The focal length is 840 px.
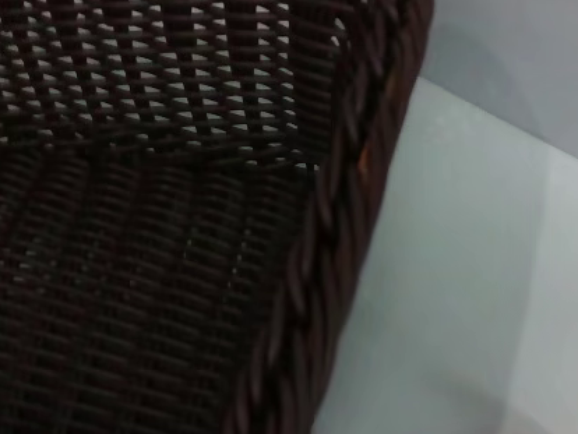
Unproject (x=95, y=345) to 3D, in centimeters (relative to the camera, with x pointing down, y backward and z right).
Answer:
(4.3, -28.3, -6.4)

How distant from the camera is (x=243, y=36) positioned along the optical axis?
0.276m

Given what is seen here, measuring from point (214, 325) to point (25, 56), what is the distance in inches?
4.72

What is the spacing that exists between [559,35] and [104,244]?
170 mm

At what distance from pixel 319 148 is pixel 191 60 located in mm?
52

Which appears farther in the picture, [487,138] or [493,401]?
[487,138]

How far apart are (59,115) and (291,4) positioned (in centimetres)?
11.1

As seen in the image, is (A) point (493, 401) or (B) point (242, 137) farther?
(B) point (242, 137)

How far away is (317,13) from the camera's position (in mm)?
257

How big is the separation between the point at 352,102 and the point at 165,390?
12.0cm

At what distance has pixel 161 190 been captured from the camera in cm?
31.6

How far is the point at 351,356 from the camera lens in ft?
0.896

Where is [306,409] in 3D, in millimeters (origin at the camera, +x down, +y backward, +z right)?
(38, -164, 3)

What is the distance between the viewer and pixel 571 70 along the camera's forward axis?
0.272 m

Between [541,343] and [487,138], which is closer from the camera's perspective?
[541,343]

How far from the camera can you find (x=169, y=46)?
28.9 centimetres

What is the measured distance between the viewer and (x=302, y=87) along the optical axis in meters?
0.278

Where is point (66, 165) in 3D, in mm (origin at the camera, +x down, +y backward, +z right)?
(-20, -330, -85)

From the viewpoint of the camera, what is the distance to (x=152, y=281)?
0.295 metres

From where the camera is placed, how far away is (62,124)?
326 mm

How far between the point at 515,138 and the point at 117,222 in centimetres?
14.9
